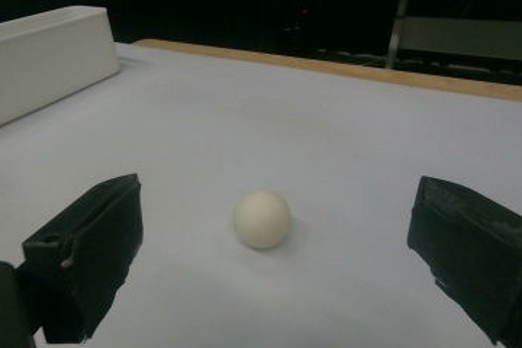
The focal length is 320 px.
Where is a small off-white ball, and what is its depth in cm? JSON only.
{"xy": [263, 219], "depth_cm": 20.2}
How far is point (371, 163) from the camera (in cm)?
28.7
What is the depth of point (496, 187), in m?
0.25
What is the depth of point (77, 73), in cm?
45.6
